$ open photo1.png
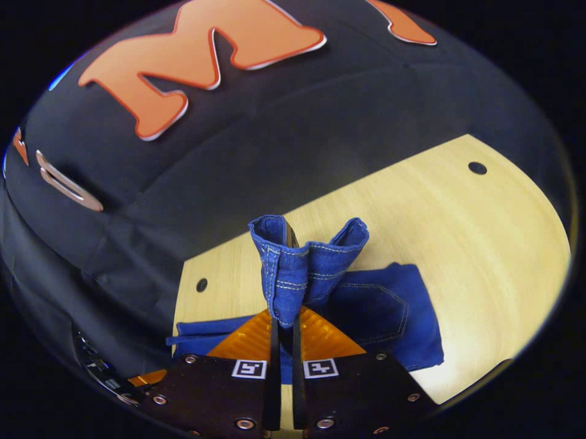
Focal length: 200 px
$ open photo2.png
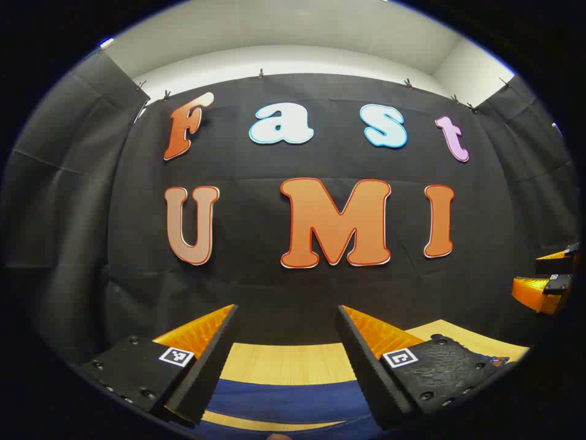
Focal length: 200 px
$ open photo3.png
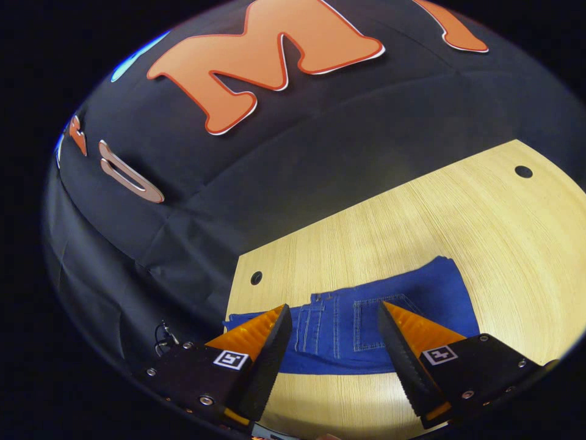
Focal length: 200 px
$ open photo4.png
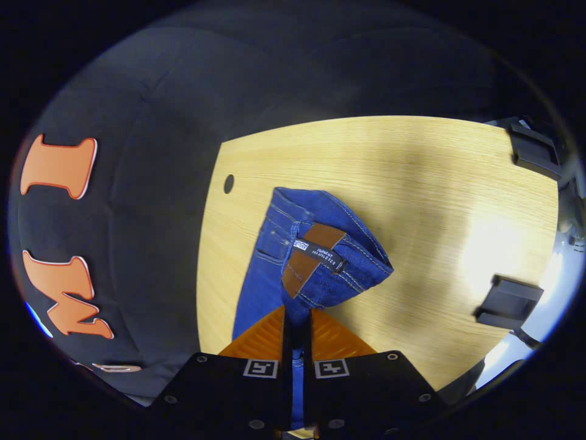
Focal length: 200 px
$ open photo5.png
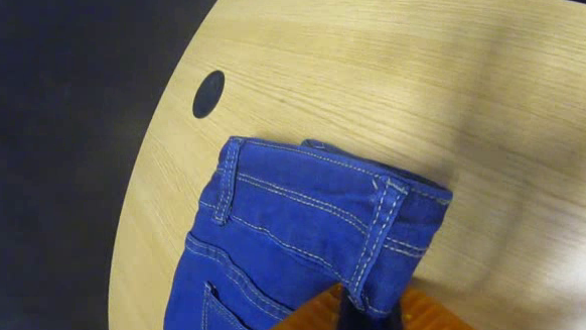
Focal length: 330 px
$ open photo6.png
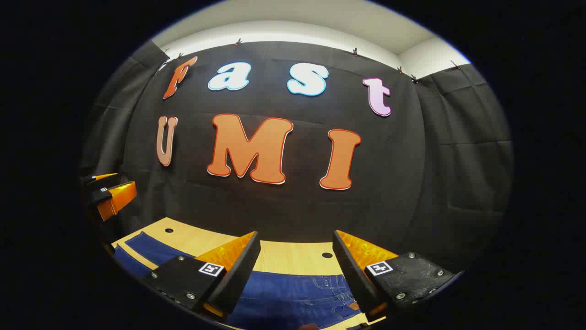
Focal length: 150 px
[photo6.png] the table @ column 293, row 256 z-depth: 61.3 centimeters
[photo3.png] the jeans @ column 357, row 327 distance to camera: 30.7 centimeters
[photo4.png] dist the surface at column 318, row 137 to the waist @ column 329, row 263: 27.5 centimeters
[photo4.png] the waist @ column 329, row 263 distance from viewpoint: 14.8 centimeters
